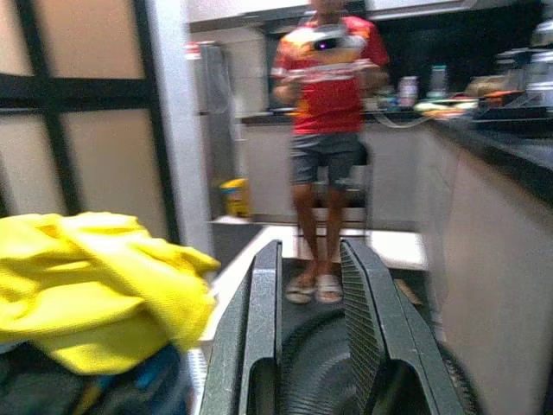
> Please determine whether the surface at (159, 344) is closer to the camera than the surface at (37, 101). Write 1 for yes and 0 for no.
1
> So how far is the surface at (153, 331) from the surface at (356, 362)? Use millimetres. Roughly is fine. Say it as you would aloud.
two hundred sixty millimetres
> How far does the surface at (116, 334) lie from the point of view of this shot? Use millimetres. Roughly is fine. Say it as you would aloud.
two hundred seventy-six millimetres
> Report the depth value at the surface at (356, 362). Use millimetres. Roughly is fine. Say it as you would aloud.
seventy-nine millimetres
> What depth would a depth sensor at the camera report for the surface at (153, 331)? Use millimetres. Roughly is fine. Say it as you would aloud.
two hundred ninety-six millimetres
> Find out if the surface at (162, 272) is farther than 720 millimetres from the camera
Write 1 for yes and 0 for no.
0
